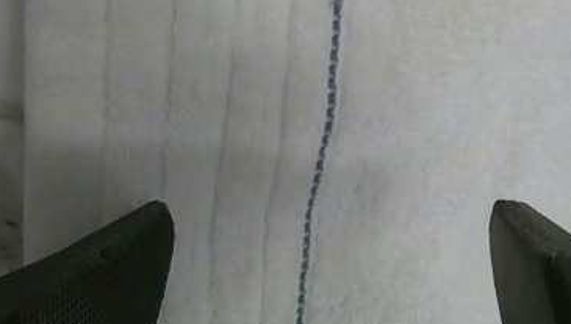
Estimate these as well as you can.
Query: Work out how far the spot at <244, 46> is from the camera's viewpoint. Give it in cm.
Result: 16.3
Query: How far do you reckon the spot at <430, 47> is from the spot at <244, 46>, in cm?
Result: 6.0
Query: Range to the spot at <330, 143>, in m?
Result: 0.185
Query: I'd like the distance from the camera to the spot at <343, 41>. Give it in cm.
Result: 17.7
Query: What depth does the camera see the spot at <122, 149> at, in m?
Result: 0.156
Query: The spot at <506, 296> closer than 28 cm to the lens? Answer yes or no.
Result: yes
